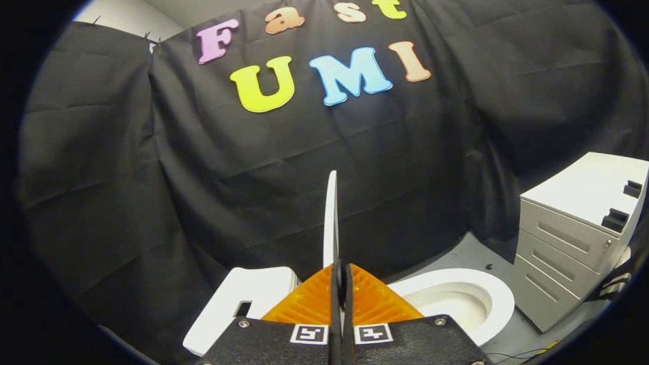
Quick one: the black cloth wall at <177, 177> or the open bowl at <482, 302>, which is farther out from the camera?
the black cloth wall
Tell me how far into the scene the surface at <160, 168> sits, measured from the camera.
865 millimeters
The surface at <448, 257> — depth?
1103 millimeters
